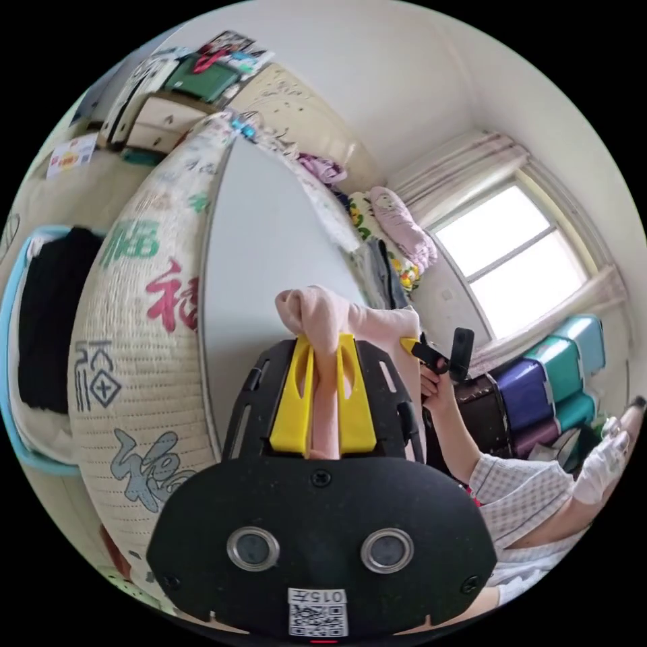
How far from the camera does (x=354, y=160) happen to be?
1773mm

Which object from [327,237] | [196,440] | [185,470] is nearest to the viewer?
[185,470]

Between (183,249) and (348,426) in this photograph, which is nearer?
(348,426)

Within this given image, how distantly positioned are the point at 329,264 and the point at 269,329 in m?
0.42

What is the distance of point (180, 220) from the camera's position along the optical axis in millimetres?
262

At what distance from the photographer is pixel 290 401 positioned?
0.252 feet

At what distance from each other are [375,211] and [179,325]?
1930mm

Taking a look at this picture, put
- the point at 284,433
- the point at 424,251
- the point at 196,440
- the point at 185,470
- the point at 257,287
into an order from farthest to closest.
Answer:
the point at 424,251 > the point at 257,287 > the point at 196,440 > the point at 185,470 > the point at 284,433

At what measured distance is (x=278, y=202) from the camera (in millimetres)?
575

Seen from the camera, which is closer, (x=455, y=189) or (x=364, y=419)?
(x=364, y=419)

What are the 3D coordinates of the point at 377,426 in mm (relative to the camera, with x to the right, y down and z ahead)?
(20, 37, 66)

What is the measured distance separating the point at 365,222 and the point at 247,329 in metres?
1.70

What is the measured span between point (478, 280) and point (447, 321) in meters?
0.67

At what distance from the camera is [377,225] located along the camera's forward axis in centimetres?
154.8

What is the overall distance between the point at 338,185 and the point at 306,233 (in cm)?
194.8

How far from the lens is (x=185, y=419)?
158mm

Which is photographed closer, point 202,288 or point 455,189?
point 202,288

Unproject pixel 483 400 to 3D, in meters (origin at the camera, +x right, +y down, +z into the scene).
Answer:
(1.093, 0.488, 0.971)

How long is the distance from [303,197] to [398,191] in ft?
6.49

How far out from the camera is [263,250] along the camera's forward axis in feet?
1.26

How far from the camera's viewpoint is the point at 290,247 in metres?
0.48

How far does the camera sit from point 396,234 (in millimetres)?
1429

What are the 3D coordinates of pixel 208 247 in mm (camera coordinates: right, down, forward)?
(-202, -142, 272)
